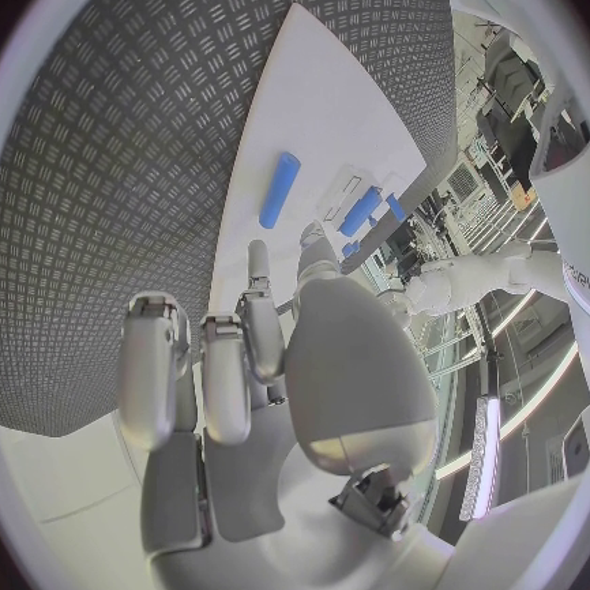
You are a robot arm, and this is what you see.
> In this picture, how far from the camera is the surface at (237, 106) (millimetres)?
76
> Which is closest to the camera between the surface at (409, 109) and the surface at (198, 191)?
surface at (198, 191)
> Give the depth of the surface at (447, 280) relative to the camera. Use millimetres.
354
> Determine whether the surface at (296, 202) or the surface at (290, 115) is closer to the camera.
surface at (290, 115)
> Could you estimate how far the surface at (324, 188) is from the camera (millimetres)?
174
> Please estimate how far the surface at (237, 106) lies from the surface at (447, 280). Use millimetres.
493
